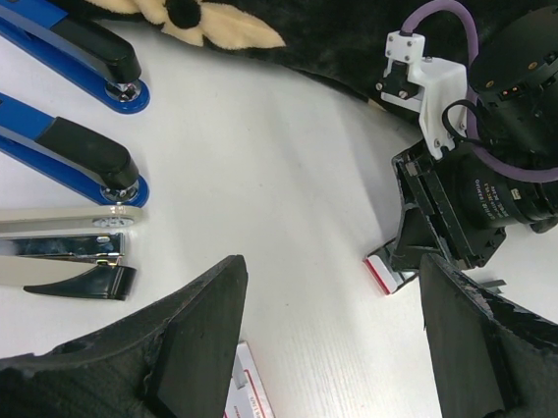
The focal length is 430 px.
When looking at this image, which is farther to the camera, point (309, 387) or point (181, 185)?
point (181, 185)

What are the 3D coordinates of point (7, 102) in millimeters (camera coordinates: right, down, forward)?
(-193, -77, 332)

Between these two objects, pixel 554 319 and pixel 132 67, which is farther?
pixel 554 319

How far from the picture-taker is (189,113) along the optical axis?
40.5cm

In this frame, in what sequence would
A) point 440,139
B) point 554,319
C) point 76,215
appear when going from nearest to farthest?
point 440,139 < point 76,215 < point 554,319

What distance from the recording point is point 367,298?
37.5cm

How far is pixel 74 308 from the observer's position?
330mm

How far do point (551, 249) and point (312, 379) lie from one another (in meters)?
0.302

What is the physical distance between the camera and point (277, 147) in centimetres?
41.0

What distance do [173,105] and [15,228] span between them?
16.0cm

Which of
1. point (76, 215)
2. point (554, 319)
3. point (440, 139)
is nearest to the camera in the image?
point (440, 139)

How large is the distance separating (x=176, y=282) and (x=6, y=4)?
25.4 centimetres

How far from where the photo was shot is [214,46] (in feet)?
1.302

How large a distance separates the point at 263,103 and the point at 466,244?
242mm

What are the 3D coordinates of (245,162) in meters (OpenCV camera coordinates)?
(-0.030, -0.043, 0.399)

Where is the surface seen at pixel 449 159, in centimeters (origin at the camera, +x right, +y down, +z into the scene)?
(11.7, -3.4, 27.8)

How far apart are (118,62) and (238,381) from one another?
0.260m

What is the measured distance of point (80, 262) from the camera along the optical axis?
323 millimetres

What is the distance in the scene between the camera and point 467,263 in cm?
28.1

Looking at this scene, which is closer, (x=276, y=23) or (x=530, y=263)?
(x=276, y=23)

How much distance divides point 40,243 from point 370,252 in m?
0.263

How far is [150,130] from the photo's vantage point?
392 millimetres

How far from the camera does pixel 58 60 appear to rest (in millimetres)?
387
